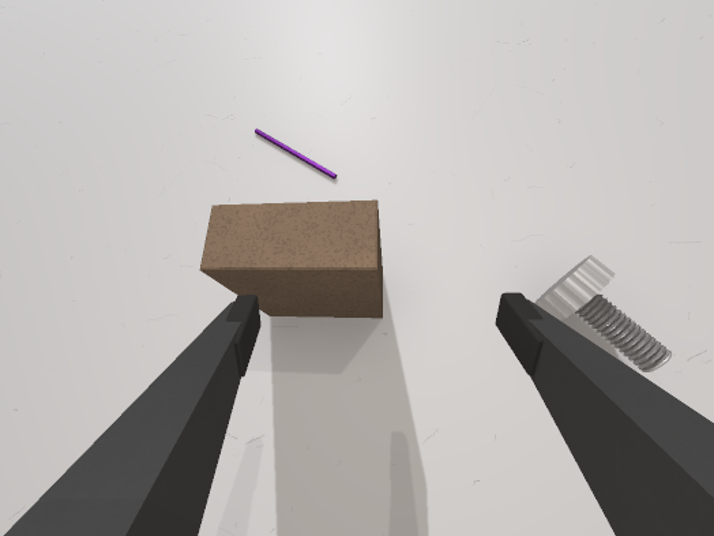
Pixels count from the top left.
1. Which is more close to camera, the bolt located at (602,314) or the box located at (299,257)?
box
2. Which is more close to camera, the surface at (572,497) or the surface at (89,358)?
surface at (572,497)
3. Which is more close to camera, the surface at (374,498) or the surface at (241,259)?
surface at (241,259)
